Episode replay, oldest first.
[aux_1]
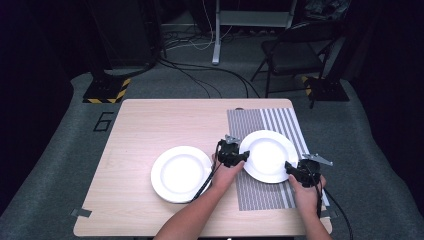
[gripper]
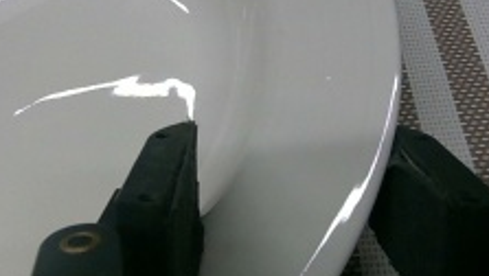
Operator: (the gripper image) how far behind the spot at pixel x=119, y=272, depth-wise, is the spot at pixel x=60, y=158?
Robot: About 0.079 metres
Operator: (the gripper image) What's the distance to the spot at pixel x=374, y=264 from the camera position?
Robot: About 0.124 metres
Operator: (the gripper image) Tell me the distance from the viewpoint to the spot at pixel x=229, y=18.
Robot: About 0.136 metres
